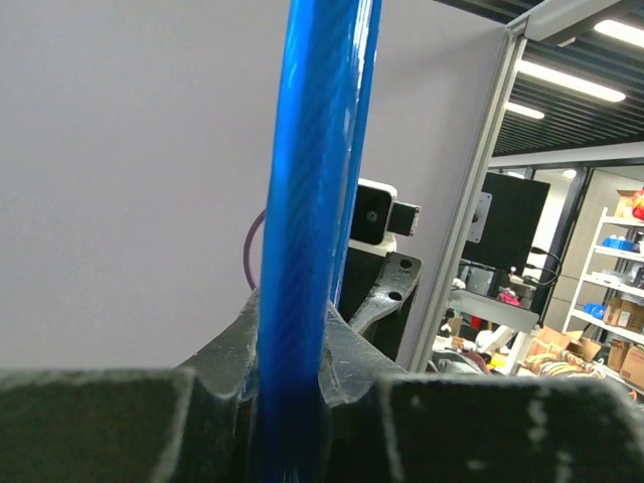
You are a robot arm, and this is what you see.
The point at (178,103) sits 0.749 m from the camera.
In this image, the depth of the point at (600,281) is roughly 4.323 m.
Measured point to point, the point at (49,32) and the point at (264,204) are 0.462 m apart.
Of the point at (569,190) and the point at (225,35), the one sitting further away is the point at (569,190).
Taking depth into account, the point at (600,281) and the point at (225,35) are 4.642 m apart.
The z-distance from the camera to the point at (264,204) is 0.800 m.
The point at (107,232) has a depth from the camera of 0.764 m.
